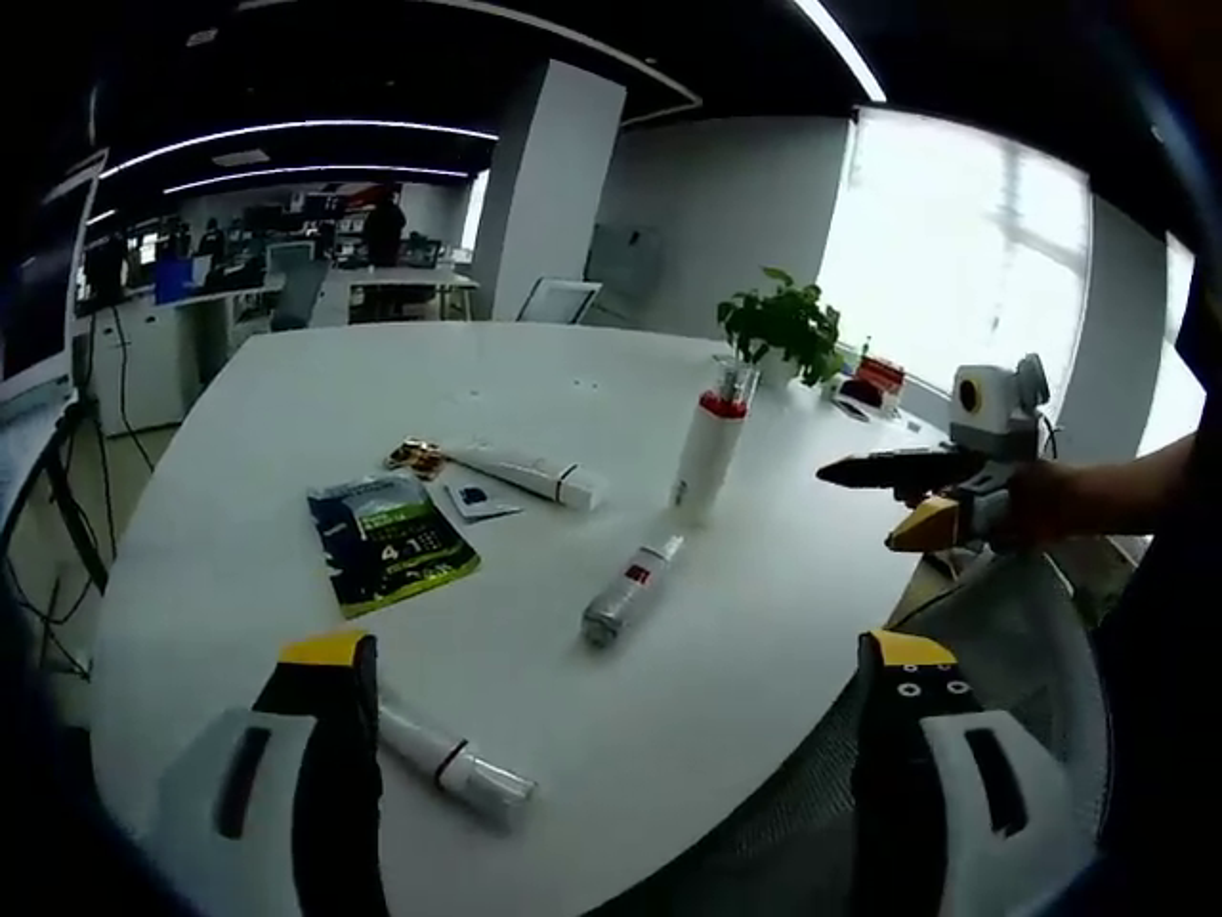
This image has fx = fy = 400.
**Question:** How far into the scene is the white bottle @ column 718, row 419, counting from the camera, in millimetres?
**Answer:** Its depth is about 350 mm.

**Question:** If I'm looking through this camera, how far away is the white tube @ column 569, row 486, in millimetres?
**Answer:** 376 mm from the camera.

**Question:** What's the white bottle @ column 718, row 419's width, in millimetres?
**Answer:** It measures about 45 mm.

**Question:** Distance of the white tube @ column 569, row 486 relative to the potted plant @ column 783, row 333, in millimetres?
**Answer:** 850 mm or so.

